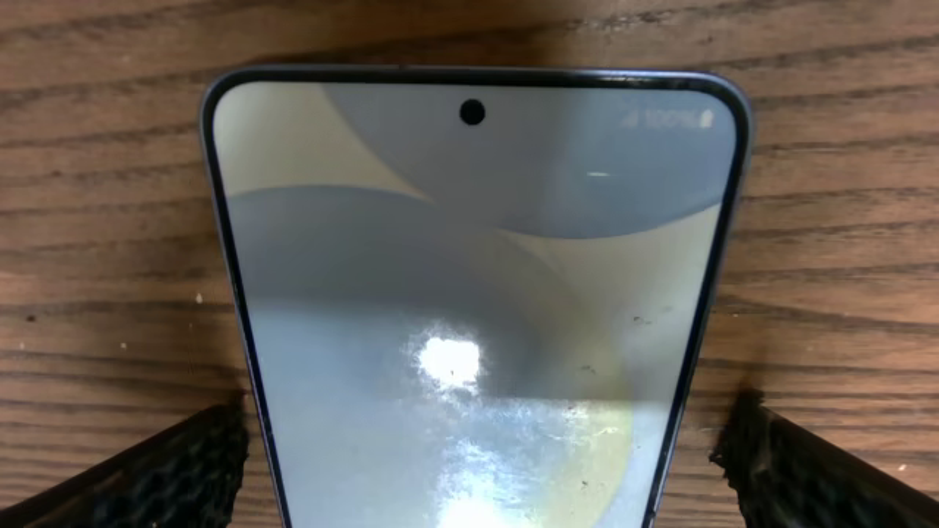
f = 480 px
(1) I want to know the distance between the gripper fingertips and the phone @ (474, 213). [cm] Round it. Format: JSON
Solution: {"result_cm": 5}
